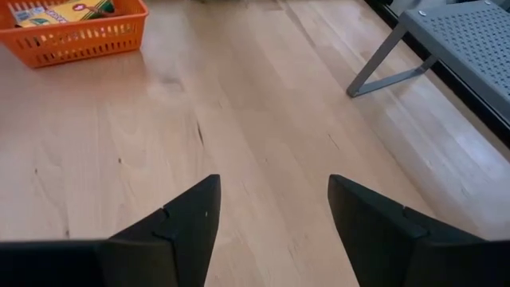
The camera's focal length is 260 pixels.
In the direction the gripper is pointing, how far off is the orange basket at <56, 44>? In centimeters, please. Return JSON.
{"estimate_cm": 20.5}
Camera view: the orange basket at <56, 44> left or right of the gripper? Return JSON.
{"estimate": "left"}
